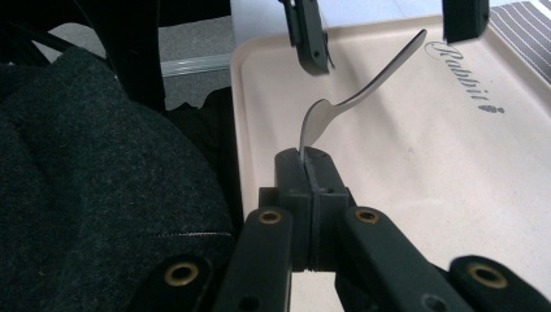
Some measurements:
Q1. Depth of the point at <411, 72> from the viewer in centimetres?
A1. 27.0 cm

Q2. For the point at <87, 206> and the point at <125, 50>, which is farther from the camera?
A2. The point at <125, 50>

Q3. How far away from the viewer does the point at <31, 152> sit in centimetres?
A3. 19.3 cm

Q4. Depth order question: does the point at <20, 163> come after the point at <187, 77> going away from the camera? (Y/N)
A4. N

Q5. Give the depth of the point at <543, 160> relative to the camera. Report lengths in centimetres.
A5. 21.2 cm

